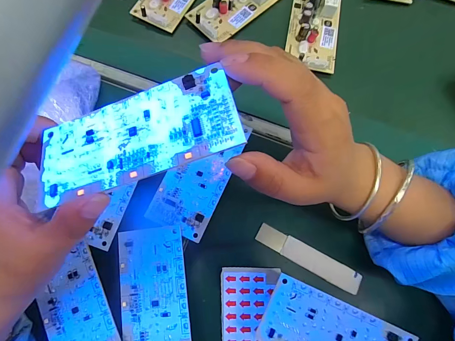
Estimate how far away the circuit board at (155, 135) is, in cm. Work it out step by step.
Opposite edges: (40, 171), (235, 102)
Physical size ≈ 11.1 cm
Size in pixels = √((235 - 40)² + (171 - 102)²) = 207 px
Focal length ≈ 280 px
Distance = focal length · physical size / size in pixels = 280 · 11.1 / 207 = 15.0 cm
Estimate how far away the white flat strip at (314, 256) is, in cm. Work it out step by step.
Opposite edges: (258, 231), (359, 286)
Physical size ≈ 10.4 cm
Size in pixels = √((359 - 258)² + (286 - 231)²) = 115 px
Distance = focal length · physical size / size in pixels = 280 · 10.4 / 115 = 25.3 cm
